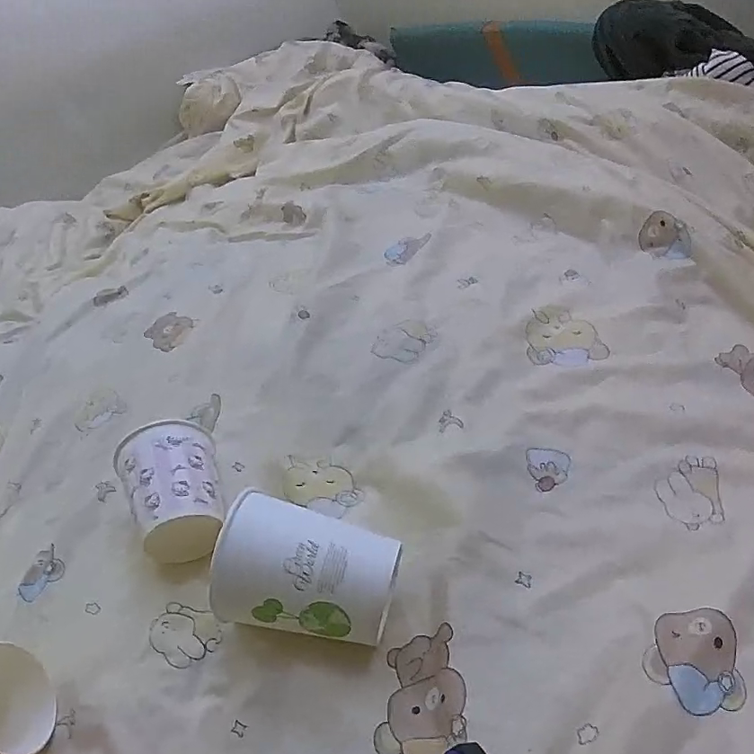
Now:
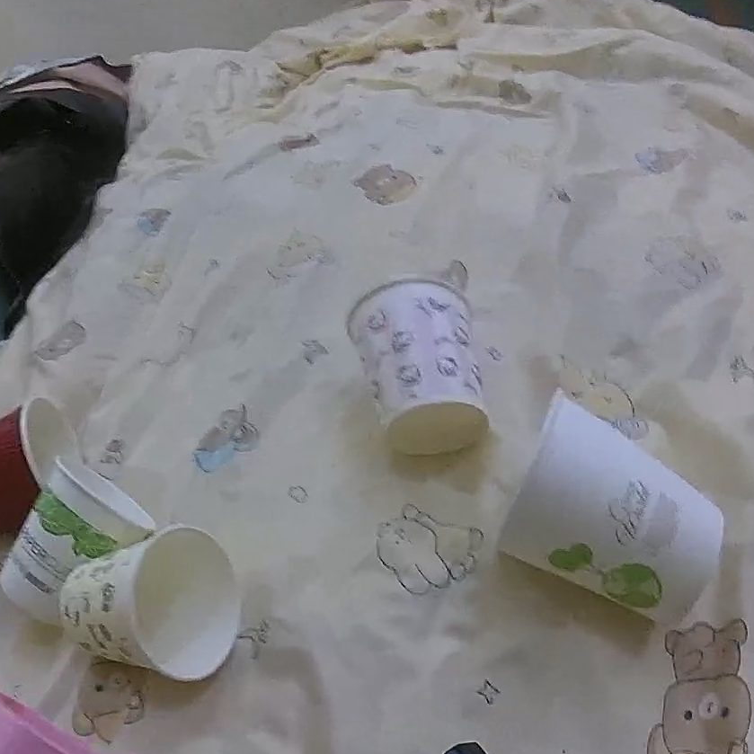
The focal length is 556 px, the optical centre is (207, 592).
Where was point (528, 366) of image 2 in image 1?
[265, 470]
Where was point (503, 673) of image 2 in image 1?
[249, 712]
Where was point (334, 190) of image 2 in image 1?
[131, 342]
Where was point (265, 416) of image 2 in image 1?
[69, 551]
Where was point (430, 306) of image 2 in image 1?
[168, 443]
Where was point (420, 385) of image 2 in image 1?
[159, 508]
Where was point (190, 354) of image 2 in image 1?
[15, 507]
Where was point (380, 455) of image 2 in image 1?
[152, 568]
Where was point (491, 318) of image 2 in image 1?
[237, 438]
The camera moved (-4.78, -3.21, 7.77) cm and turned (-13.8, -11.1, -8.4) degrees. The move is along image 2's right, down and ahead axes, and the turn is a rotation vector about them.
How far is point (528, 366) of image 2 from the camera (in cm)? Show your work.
Match in image 1: (265, 470)
Lens distortion: too large to triangulate
Depth by eye ≈ 23.7 cm
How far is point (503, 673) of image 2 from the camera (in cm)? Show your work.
Match in image 1: (249, 712)
Lens distortion: too large to triangulate
Depth by eye ≈ 19.8 cm
